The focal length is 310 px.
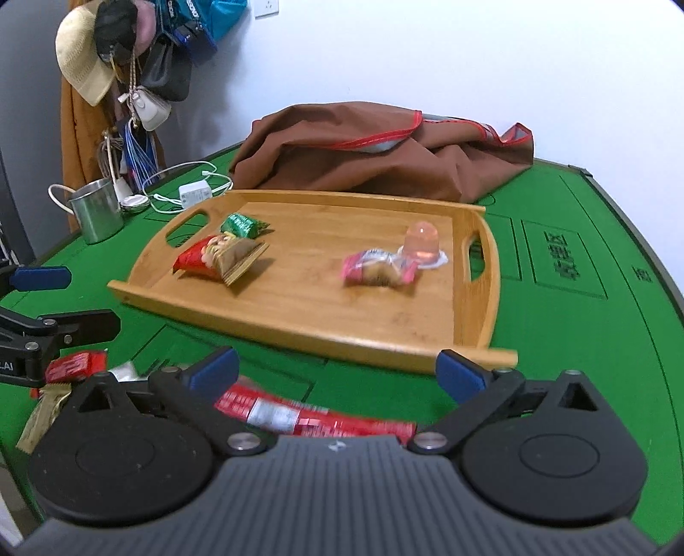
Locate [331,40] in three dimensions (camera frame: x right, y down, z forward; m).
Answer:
(-0.016, -0.644, 0.714)

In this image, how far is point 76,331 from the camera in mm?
125

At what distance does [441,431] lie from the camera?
60 millimetres

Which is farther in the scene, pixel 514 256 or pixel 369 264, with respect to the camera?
pixel 514 256

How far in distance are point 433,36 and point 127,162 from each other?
0.940 metres

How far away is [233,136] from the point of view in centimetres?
100.9

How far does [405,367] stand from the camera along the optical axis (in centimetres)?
20.9

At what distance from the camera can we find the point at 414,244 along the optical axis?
308 mm

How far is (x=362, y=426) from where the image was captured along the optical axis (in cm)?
17.1

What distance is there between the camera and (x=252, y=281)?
300mm

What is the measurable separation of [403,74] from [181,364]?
0.817 meters

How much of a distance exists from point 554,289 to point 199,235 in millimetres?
418

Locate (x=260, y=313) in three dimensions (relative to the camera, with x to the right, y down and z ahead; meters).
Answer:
(-0.064, 0.034, 0.263)

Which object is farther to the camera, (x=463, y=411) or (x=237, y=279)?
(x=237, y=279)

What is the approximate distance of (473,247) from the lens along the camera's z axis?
1.136 feet

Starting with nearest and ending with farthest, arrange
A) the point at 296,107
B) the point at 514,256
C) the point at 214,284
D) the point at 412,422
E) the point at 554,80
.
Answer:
1. the point at 412,422
2. the point at 214,284
3. the point at 514,256
4. the point at 296,107
5. the point at 554,80

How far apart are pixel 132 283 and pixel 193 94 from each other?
1.007 meters

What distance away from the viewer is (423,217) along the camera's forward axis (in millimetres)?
386

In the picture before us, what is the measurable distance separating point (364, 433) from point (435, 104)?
2.630 ft

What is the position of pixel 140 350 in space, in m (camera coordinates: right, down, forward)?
(-0.176, 0.069, 0.241)

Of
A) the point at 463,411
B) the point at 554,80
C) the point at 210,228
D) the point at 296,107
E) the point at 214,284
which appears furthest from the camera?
the point at 554,80

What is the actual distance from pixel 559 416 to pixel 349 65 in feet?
2.991

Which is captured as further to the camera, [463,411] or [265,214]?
[265,214]
